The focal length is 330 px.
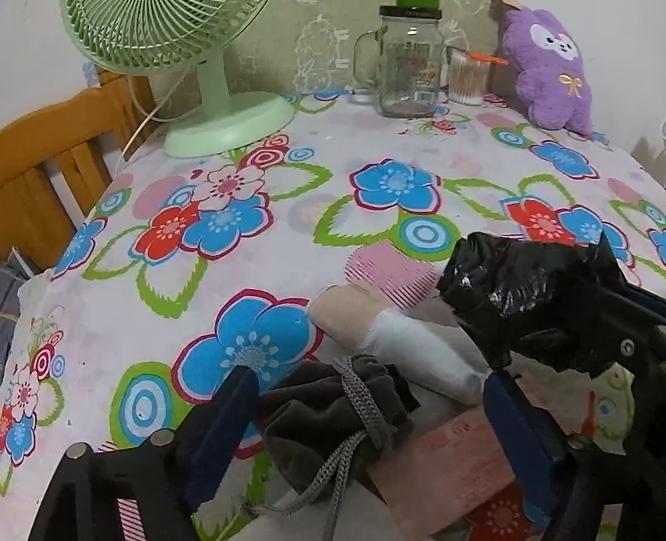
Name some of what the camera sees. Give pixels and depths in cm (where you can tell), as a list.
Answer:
- chair (25, 174)
- rolled sock (398, 336): 14.7 cm
- drawstring pouch (333, 406): 10.8 cm

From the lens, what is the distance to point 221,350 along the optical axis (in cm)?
17.0

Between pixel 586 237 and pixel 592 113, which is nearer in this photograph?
pixel 586 237

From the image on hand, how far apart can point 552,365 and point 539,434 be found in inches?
1.95

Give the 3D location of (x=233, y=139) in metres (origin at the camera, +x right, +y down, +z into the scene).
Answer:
(-0.113, -0.144, 0.339)

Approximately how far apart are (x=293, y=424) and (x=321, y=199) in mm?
186

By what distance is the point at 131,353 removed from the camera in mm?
171

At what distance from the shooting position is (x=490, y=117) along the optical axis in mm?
373

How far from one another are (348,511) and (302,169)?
263 millimetres

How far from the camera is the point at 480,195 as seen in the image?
0.248 meters

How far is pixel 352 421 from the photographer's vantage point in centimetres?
10.4

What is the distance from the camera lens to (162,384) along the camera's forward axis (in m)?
0.157

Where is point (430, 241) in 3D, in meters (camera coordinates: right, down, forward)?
(0.064, -0.019, 0.214)

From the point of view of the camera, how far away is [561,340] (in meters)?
0.095

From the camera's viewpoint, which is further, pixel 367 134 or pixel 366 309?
pixel 367 134

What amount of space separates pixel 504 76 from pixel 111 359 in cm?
58.3

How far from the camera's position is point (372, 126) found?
351 millimetres

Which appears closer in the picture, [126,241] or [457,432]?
[457,432]
